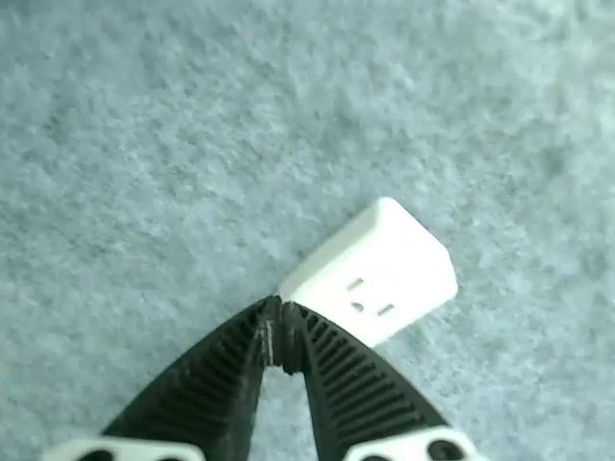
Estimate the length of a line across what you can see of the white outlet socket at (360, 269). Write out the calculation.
Real size ≈ 3.6 cm
Edges: (332, 236), (407, 325)
Size in the image = √((407 - 332)² + (325 - 236)²) = 116 px
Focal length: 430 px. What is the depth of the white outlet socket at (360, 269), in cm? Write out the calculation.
Distance = focal length · real size / size in the image = 430 · 3.6 / 116 = 13.3 cm
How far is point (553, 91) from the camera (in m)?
0.115
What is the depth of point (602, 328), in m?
0.146
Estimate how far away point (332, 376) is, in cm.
9.6
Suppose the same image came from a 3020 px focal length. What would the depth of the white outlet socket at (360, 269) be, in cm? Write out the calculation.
Distance = focal length · real size / size in the image = 3020 · 3.6 / 116 = 93.7 cm
